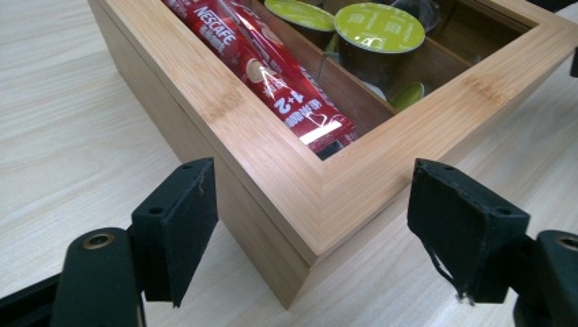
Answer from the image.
Operator: Which is farther out, the spot at [408, 303] or the spot at [331, 199]?
Robot: the spot at [408, 303]
Operator: Which is farther out, the wooden box at [286, 179] or the spot at [518, 82]?
Robot: the spot at [518, 82]
Operator: Which is farther out, the spot at [310, 250] or the spot at [364, 98]?
Robot: the spot at [364, 98]
Operator: Which is farther out, the spot at [513, 138] or the spot at [255, 250]?
Robot: the spot at [513, 138]
